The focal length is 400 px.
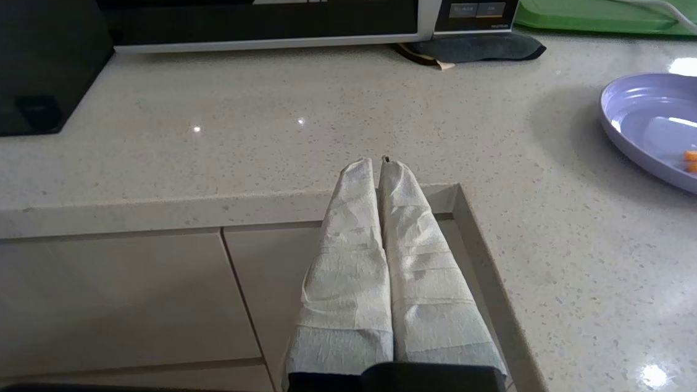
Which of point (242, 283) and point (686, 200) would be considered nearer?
point (686, 200)

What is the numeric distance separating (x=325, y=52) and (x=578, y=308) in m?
0.411

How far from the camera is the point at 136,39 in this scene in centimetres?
45.2

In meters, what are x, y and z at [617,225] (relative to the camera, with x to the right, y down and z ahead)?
(0.217, 0.024, 0.326)

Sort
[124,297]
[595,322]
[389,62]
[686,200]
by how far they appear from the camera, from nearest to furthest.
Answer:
1. [595,322]
2. [686,200]
3. [124,297]
4. [389,62]

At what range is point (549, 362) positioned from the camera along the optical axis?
0.815 ft

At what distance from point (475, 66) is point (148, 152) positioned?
0.397 meters

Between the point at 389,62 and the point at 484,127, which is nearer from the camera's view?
the point at 484,127

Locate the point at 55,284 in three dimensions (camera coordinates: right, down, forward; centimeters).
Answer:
(-30.7, 9.3, 40.2)

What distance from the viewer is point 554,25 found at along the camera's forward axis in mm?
576

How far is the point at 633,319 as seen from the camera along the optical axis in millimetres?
270

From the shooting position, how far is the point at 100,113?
16.70 inches

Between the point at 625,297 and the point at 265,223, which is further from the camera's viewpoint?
the point at 265,223

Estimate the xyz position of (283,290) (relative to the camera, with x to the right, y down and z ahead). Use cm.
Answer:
(-7.5, 10.7, 45.1)

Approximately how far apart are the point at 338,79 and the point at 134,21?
0.787 feet

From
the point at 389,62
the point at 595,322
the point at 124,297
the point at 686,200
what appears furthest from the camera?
the point at 389,62

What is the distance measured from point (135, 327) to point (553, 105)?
21.89 inches

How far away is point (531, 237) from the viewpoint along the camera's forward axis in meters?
0.315

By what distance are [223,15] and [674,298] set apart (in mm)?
491

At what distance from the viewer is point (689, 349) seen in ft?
0.846

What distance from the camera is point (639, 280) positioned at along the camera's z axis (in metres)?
0.291

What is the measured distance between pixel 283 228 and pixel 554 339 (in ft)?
0.764

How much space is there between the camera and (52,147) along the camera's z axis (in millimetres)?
386
